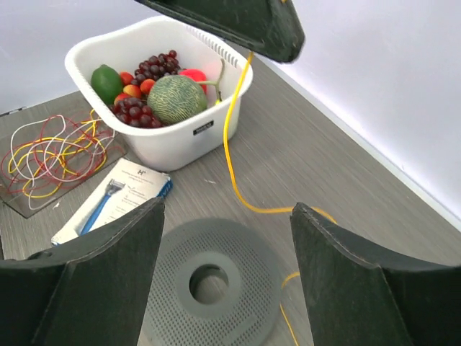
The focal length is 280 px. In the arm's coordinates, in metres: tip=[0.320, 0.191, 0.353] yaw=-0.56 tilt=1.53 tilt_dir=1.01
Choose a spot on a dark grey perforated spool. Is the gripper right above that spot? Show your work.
Dark grey perforated spool: at (240, 320)
Spot straight below the gripper: (223, 313)
Gap right in the image ≈ 0.023 m
Gap up in the image ≈ -0.008 m
Image right, in the arm's axes = (cos(yaw), sin(yaw)) = (cos(-0.56), sin(-0.56)) = (0.847, -0.531)
Image up, in the arm's axes = (-sin(yaw), cos(yaw)) = (0.531, 0.847)
Move = gap right × image right + gap up × image up = 0.023 × (0.847, -0.531) + (-0.008) × (0.531, 0.847) = (0.015, -0.019) m
Goal = tip + move = (0.320, 0.191) + (0.015, -0.019) = (0.335, 0.172) m
Length of the move = √(0.015² + (-0.019)²) = 0.024 m
Lined up (within 0.02 m)? 0.024 ≥ 0.02, so no
